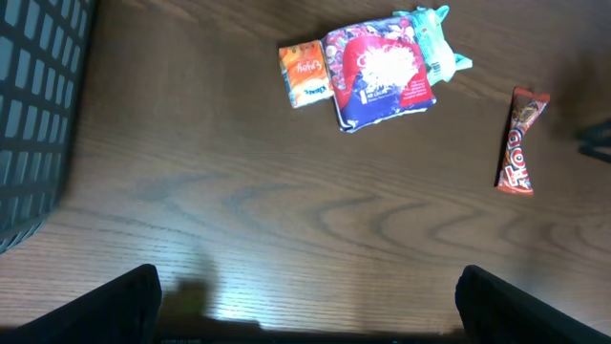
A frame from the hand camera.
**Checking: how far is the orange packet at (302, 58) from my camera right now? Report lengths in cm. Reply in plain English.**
Looking through the camera, the orange packet at (302, 58) is about 38.5cm away.

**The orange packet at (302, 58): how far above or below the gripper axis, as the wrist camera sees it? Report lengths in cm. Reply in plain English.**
Aligning the fingers with the orange packet at (302, 58), as seen in the wrist camera, takes a vertical move of 3.0cm up.

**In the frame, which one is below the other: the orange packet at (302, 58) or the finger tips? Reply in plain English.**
In the frame, the finger tips are below the orange packet at (302, 58).

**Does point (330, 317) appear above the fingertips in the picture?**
No.

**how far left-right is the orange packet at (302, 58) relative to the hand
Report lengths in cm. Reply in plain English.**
I need to move sideways to line up with the orange packet at (302, 58), and the move is 0.7cm left.

